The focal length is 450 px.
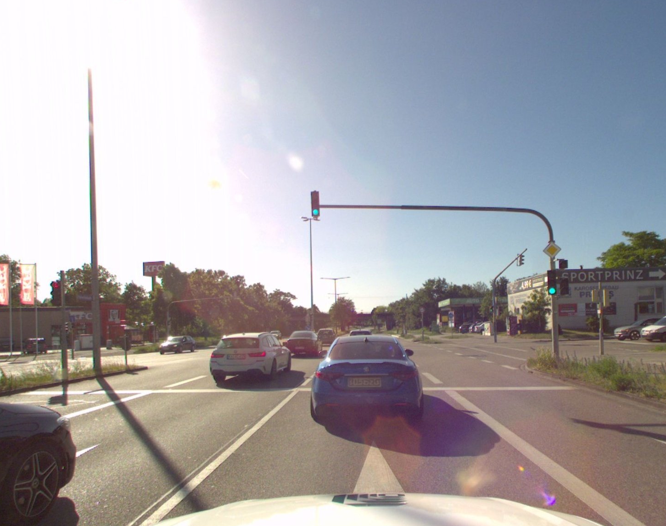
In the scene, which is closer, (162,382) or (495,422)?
(495,422)

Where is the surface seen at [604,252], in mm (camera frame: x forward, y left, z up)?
(73764, -46164, 1707)

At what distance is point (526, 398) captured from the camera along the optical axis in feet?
29.2

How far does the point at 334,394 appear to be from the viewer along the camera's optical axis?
20.8 feet

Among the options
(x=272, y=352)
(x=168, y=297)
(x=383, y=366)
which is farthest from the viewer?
(x=168, y=297)

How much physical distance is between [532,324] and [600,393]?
36.1 meters

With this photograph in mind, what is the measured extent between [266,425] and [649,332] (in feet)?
98.5

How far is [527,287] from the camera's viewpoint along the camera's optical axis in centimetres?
5142

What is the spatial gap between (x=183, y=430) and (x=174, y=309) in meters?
56.9

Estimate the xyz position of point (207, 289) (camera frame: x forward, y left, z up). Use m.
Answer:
(75.44, 20.75, -4.66)

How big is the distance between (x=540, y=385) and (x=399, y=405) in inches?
250

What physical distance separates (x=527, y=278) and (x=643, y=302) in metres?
13.0

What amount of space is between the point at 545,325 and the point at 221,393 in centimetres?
3935

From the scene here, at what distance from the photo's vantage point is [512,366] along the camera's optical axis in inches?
628

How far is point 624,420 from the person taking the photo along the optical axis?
665 centimetres

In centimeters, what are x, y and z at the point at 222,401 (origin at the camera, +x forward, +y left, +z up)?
(940, 236, -295)

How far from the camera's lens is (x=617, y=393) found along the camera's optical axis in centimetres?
889

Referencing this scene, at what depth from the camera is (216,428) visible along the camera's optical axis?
6.80 metres

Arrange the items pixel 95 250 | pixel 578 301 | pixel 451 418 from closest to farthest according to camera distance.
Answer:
pixel 451 418, pixel 95 250, pixel 578 301

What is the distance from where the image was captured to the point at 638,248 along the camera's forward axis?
67720 mm

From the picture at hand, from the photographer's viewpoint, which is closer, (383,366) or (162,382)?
(383,366)

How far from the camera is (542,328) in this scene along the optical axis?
42320 mm

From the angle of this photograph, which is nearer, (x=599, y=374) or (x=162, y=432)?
(x=162, y=432)
